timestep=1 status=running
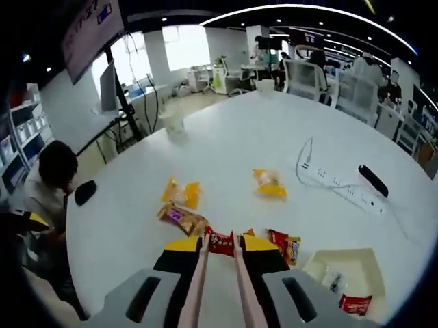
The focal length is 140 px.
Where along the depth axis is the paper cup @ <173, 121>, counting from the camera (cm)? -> 39.7 centimeters
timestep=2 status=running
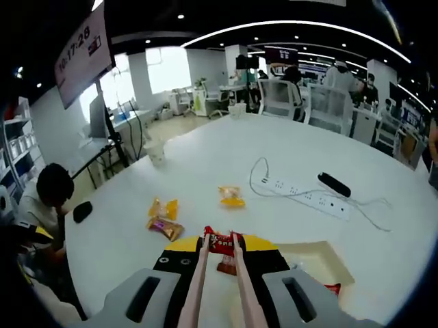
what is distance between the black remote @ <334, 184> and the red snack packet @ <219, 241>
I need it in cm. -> 36.7 centimeters
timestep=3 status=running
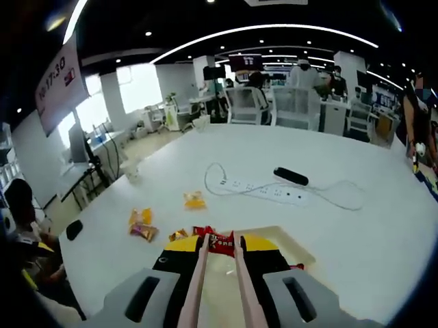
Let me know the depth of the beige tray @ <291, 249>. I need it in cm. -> 22.4 centimeters
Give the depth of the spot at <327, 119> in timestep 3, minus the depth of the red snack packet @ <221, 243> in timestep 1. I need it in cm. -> 178.8 centimeters
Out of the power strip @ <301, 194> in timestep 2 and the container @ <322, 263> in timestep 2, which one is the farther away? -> the power strip
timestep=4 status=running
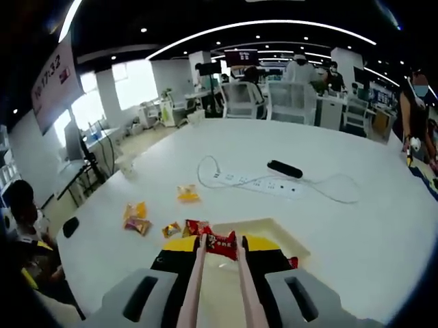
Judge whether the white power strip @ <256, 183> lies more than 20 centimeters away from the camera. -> yep
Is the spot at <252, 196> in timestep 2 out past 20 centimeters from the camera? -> yep
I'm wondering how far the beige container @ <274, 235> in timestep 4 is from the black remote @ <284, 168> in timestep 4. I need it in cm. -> 23.0 centimeters
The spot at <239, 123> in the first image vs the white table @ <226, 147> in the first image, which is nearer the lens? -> the white table @ <226, 147> in the first image
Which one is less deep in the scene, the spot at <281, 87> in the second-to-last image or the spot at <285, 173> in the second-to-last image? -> the spot at <285, 173> in the second-to-last image
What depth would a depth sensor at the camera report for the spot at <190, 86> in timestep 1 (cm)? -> 402.9 centimeters
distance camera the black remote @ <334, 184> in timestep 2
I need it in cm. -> 31.4 centimeters
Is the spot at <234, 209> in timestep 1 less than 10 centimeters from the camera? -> nope
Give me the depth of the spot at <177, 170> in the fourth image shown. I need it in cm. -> 51.0 centimeters
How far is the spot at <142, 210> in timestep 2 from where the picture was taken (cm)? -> 33.6 centimeters
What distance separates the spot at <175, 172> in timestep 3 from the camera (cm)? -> 54.7 centimeters
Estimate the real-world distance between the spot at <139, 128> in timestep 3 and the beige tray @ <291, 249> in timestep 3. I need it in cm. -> 504.1 centimeters
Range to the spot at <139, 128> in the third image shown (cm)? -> 411.3 centimeters
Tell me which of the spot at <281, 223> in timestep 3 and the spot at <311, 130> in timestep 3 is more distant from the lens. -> the spot at <311, 130> in timestep 3
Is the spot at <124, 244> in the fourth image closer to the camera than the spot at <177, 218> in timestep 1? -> nope
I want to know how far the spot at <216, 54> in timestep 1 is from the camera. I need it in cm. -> 420.4 centimeters
